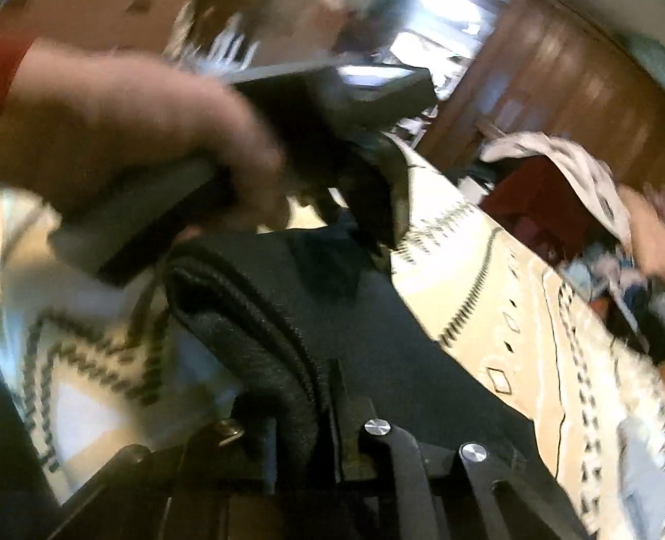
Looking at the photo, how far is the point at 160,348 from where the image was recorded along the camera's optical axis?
0.449ft

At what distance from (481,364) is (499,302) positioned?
0.672 ft

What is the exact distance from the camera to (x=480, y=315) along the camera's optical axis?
37.3 centimetres

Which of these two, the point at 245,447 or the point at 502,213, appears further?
the point at 502,213

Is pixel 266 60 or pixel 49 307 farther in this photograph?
pixel 266 60

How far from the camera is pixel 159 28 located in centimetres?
86.2

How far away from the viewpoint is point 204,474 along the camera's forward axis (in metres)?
0.060

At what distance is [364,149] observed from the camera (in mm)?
142

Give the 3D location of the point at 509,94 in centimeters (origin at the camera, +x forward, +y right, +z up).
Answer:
(173.3, 125.4, 122.5)

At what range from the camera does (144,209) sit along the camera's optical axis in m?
0.091

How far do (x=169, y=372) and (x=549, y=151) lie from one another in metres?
1.943

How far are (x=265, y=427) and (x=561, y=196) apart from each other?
179.2 cm

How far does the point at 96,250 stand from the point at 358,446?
10.0 cm

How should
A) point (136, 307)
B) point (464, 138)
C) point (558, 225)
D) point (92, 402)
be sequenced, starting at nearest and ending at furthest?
point (92, 402)
point (136, 307)
point (558, 225)
point (464, 138)

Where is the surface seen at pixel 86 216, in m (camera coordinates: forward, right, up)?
(0.081, -0.080, 0.019)

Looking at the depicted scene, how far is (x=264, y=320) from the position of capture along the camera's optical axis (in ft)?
0.331

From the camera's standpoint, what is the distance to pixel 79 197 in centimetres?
8.0

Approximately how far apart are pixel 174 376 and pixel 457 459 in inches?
4.92

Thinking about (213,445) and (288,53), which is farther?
(288,53)

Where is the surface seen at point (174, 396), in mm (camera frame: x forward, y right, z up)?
(125, -72, -58)

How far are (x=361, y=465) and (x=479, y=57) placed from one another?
2.639m

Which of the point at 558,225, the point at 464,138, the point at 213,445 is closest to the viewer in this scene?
the point at 213,445

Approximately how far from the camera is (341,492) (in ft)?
0.219
